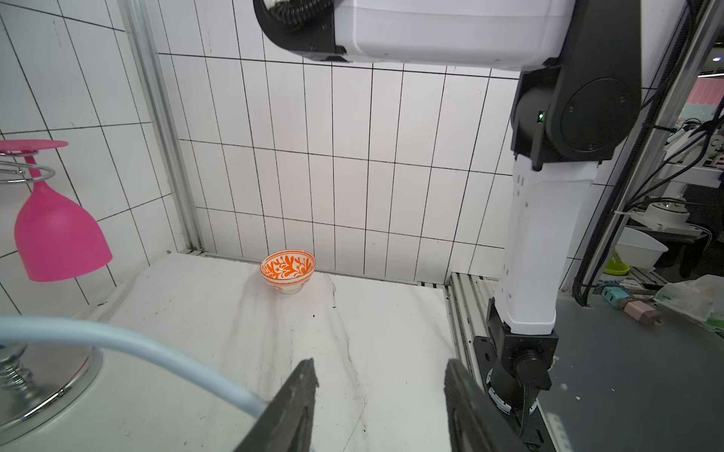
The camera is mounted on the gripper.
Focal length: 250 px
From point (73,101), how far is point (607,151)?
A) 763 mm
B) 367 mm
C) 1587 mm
A) 763 mm
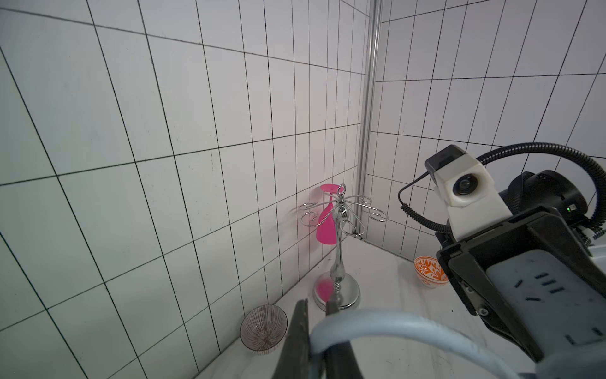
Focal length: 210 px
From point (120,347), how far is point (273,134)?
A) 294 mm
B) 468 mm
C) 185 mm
B) 468 mm
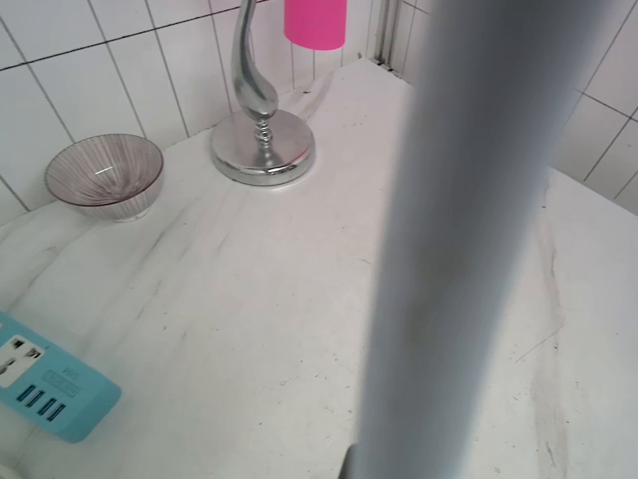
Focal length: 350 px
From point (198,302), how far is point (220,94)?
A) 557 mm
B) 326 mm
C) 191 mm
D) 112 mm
B) 326 mm
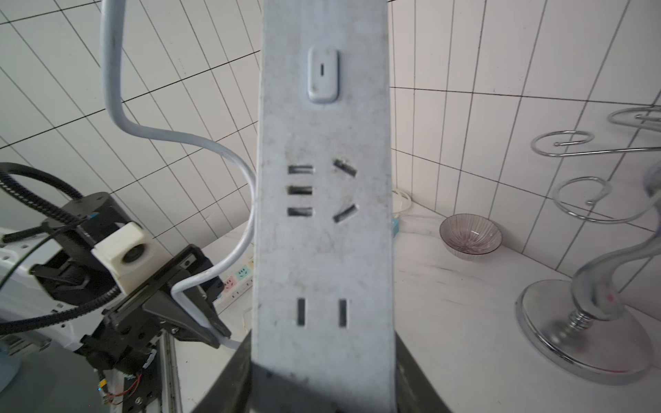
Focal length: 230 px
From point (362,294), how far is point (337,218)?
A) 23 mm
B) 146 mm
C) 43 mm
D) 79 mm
A) 23 mm
